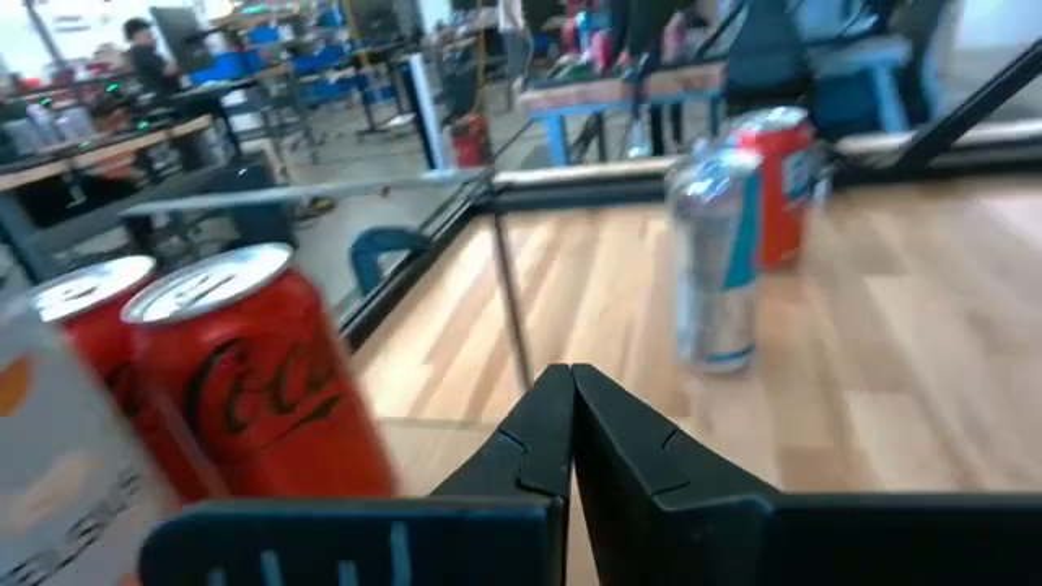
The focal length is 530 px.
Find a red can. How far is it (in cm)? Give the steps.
Position in the image: (772, 131)
Edges: (764, 110), (800, 247)
Span in pixels = sqrt((800 - 764)^2 + (247 - 110)^2) = 142 px
True span ≈ 11.7 cm
Depth = focal length * true span / span in pixels = 530 * 11.7 / 142 = 43.7 cm
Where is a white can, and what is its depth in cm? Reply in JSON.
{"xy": [85, 497], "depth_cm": 12.2}
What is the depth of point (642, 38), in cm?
20.5
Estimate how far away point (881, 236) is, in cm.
46.8
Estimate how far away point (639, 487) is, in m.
0.063
